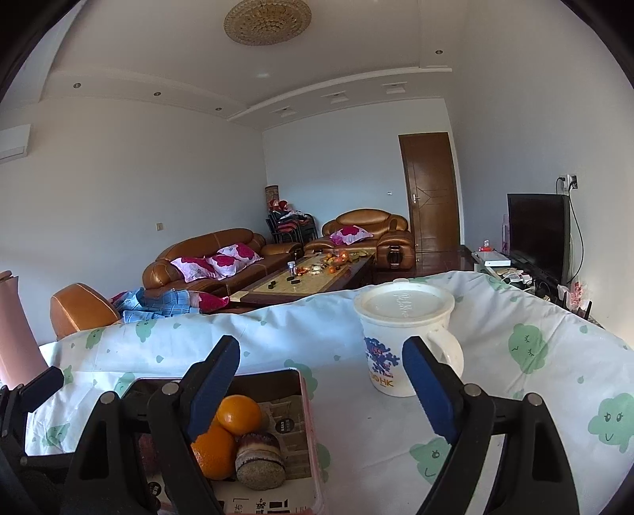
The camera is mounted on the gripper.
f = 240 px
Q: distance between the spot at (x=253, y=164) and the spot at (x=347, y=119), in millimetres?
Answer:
approximately 1956mm
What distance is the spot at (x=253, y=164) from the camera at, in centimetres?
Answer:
approximately 415cm
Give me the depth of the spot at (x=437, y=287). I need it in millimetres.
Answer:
approximately 234mm
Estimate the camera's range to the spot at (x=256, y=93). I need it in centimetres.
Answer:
approximately 286cm
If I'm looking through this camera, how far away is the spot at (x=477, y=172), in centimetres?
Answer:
approximately 259cm
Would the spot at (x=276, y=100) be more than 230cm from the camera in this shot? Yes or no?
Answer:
yes
